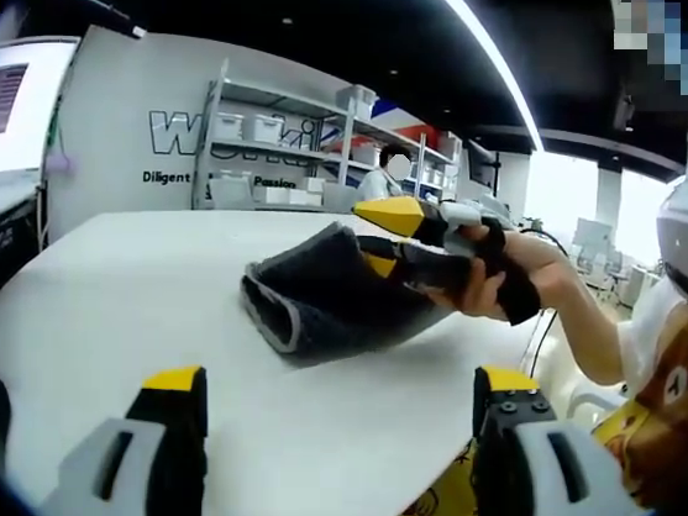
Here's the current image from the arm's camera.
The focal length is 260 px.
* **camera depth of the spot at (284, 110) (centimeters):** 266
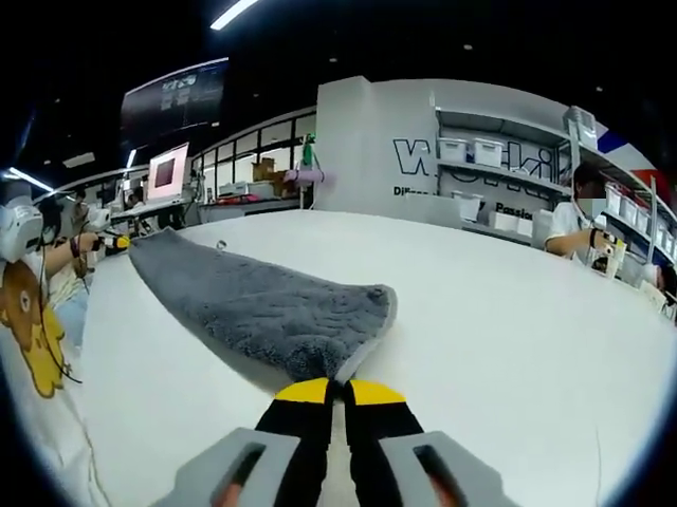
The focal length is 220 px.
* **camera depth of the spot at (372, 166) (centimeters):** 256
